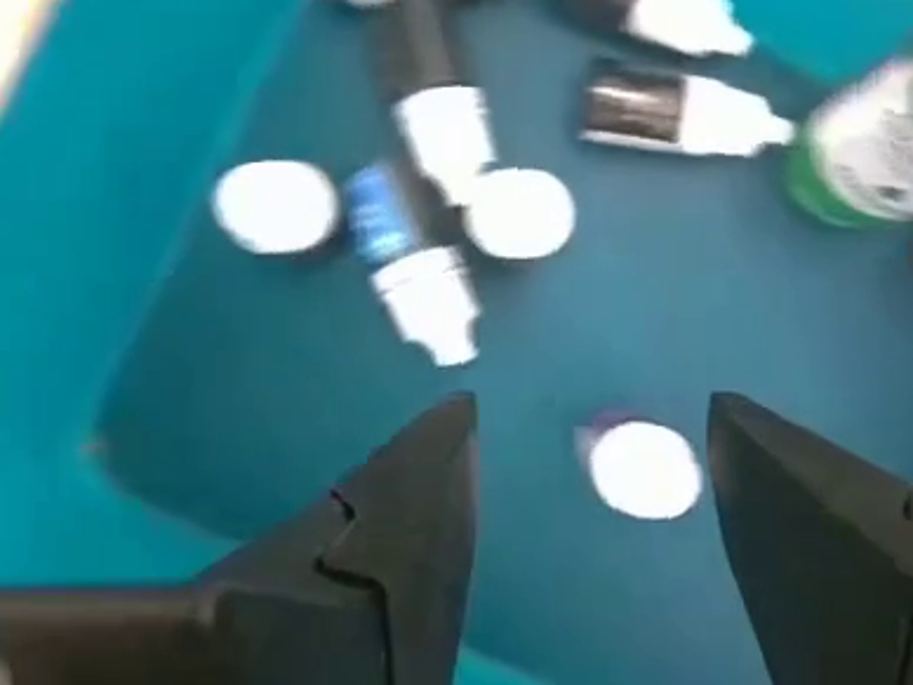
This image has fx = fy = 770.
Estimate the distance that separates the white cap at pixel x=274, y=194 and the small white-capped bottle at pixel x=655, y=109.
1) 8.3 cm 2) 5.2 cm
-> 1)
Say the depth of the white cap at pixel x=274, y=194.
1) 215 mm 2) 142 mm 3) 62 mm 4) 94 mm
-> 2)
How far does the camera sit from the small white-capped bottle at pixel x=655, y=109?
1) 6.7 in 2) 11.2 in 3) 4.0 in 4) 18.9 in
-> 1)
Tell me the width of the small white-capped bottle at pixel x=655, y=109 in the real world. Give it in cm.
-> 1.8 cm
